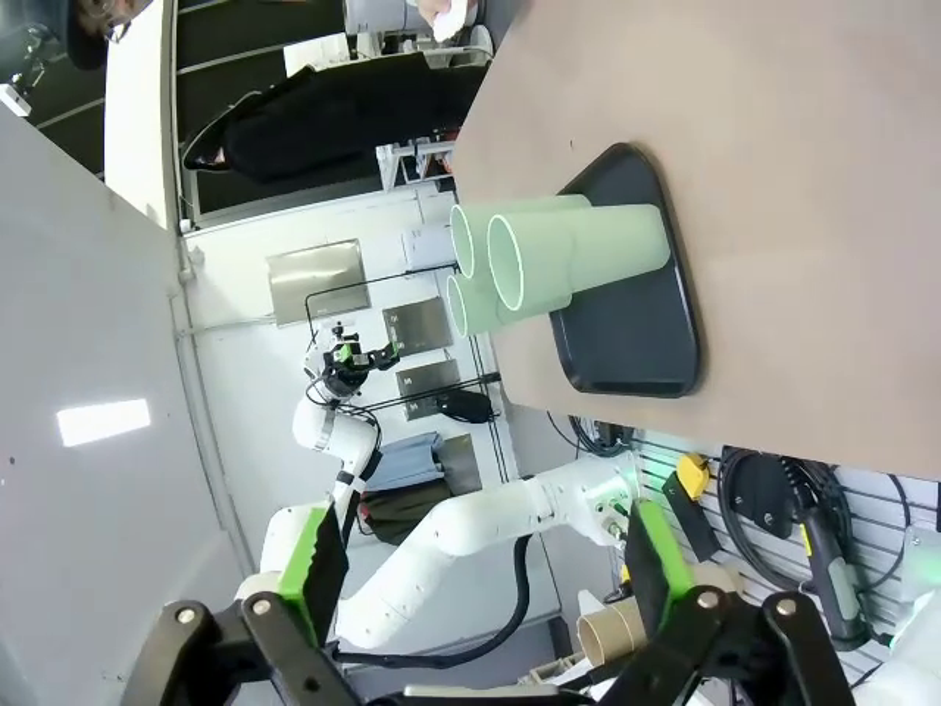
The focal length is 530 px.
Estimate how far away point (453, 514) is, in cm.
90.1
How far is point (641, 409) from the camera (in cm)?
60.7
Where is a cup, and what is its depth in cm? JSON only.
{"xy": [547, 256], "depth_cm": 42.9}
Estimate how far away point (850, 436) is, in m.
0.309
